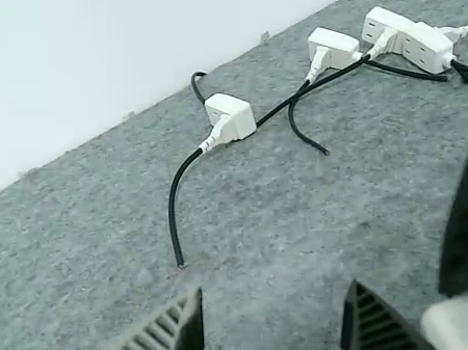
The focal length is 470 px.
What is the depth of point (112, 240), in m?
0.356
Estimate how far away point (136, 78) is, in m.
0.489
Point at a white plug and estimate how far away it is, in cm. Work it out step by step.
Position in the image: (230, 113)
Edge pixels: (213, 95), (230, 141)
Size in the image = √((230 - 213)² + (141 - 95)²) = 49 px
Physical size ≈ 4.6 cm
Distance = focal length · physical size / size in the image = 470 · 4.6 / 49 = 44.1 cm
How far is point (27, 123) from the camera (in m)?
0.438
